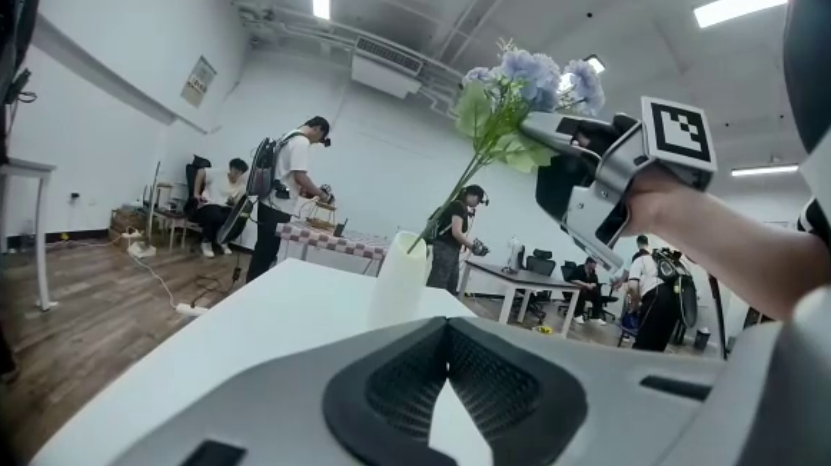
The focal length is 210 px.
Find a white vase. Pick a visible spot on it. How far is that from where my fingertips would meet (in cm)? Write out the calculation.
Where the fingertips would meet: pixel (462, 313), depth ≈ 11.0 cm
White vase: pixel (402, 276), depth ≈ 29.7 cm
Forward = object depth - fingertip depth = 29.7 - 11.0 = 18.7 cm
Right of the fingertips ≈ -7.2 cm
Down from the fingertips ≈ 3.6 cm
Total distance = sqrt(forward^2 + right^2 + down^2) = sqrt(18.7^2 + (-7.2)^2 + 3.6^2) = 20.4 cm
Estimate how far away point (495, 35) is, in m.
2.344
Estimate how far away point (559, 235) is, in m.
4.660
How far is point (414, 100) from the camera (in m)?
3.315
